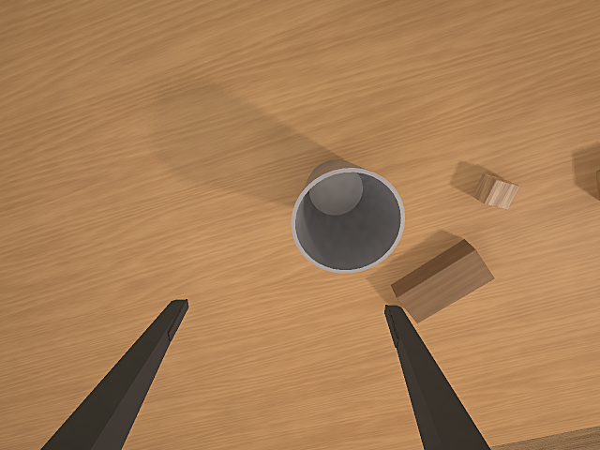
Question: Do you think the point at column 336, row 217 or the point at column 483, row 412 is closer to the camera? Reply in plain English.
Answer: The point at column 336, row 217 and the point at column 483, row 412 differ in depth, and the closer of them is the point at column 336, row 217.

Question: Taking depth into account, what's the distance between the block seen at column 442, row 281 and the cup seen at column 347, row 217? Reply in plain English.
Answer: Taking depth into account, the block seen at column 442, row 281 and the cup seen at column 347, row 217 are 12 centimeters apart.

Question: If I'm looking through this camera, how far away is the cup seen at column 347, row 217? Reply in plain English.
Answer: Relative to the camera, the cup seen at column 347, row 217 sits at a depth of 32 centimeters.

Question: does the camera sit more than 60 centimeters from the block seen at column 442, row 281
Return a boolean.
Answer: false

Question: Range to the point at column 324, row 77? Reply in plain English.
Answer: The point at column 324, row 77 is at a depth of 29 centimeters.

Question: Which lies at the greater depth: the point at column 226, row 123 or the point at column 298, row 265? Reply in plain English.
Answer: Of the two, the point at column 226, row 123 and the point at column 298, row 265, the farther is the point at column 298, row 265.

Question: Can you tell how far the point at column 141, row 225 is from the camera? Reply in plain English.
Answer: Seen from the camera, the point at column 141, row 225 lies at a depth of 34 centimeters.

